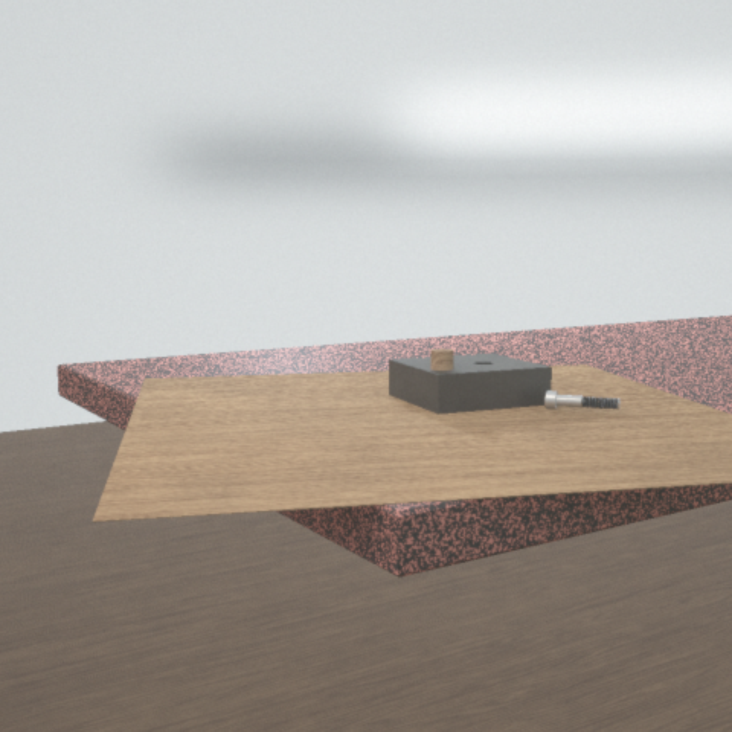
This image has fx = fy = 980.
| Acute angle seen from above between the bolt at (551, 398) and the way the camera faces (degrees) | 67 |
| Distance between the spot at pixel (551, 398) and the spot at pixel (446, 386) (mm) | 71 |
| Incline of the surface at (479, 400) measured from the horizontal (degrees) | 90 |
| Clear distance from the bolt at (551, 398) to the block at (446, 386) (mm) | 8 |
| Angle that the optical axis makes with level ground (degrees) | 8 |
